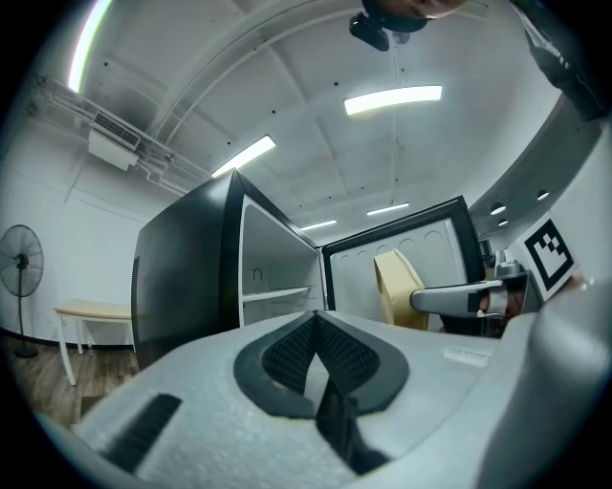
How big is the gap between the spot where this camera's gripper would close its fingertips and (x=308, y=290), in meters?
0.37

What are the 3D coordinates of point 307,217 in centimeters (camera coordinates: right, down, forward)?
(-2.4, -92.1, 513.5)

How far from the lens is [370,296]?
1.137ft

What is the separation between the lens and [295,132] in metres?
2.22

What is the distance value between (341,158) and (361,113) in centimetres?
107.7

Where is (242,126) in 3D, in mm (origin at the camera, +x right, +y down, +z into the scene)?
(-1110, -1972, 1928)

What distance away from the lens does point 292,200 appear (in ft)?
14.09

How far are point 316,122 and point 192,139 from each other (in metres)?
2.24

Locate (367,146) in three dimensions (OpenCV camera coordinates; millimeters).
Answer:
(1243, -2016, 2568)

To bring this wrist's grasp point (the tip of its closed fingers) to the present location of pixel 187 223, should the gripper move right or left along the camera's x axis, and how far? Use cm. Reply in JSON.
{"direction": "left", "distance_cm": 15.2}

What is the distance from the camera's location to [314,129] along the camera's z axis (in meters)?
2.19

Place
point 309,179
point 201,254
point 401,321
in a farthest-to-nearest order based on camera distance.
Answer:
point 309,179 → point 401,321 → point 201,254

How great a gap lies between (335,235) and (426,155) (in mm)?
3661

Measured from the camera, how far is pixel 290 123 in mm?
2034

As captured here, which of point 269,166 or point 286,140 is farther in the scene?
point 269,166

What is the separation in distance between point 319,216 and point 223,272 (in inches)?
202.62

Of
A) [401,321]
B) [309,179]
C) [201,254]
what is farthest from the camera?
[309,179]

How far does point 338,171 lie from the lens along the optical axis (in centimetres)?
327.0

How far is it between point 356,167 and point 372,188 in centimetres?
110.6

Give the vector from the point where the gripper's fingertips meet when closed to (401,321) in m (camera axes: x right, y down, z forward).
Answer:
(0.112, 0.049, 0.045)

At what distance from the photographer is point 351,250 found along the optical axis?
1.348 ft

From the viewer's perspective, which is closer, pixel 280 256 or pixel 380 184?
pixel 280 256

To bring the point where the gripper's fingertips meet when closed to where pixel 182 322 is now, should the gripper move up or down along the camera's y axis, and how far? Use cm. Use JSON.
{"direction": "down", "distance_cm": 3.3}

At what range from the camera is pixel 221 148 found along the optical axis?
2241 mm

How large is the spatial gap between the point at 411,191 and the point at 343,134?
10.686ft

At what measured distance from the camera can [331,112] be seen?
6.124 feet
